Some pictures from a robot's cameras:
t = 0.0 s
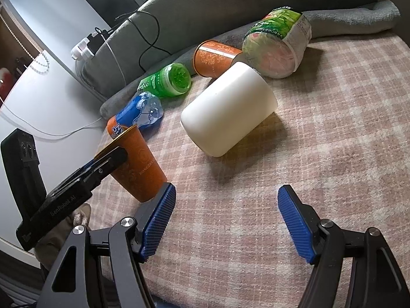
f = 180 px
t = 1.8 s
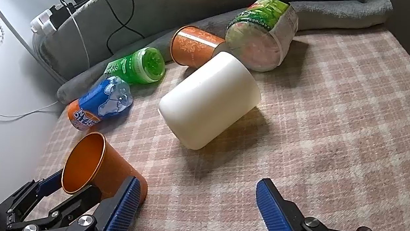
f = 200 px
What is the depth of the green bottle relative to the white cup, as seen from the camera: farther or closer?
farther
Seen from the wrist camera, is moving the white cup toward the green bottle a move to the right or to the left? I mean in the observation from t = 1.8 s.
left
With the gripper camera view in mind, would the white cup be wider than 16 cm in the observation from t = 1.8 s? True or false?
false
